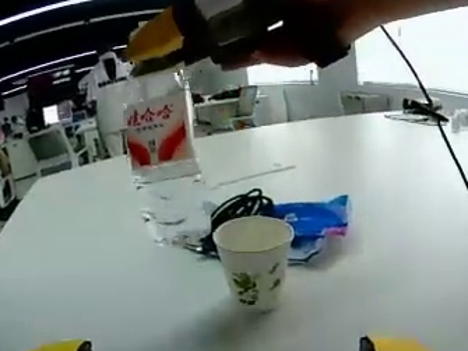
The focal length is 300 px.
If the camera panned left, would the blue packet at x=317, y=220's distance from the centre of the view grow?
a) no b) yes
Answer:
b
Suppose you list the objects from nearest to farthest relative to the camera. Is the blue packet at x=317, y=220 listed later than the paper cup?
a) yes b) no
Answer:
a
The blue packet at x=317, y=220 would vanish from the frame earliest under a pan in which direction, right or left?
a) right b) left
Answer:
b
